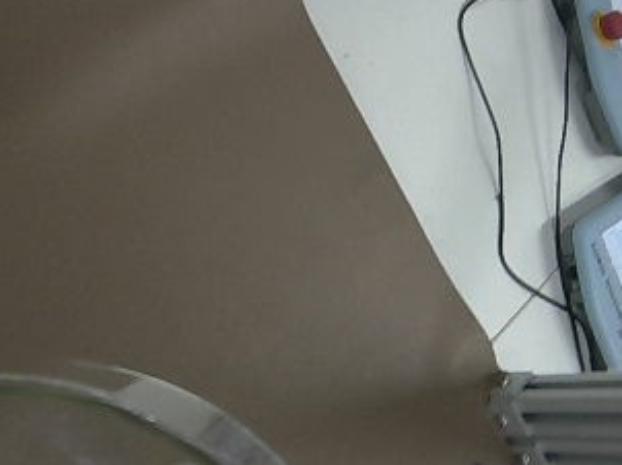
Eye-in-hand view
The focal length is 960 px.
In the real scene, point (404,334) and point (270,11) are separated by 21.8 cm, point to point.
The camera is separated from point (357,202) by 60.1 cm.
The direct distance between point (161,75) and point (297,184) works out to 10.4 cm.
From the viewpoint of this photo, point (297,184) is 56.8 cm away.
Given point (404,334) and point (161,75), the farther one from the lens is point (404,334).
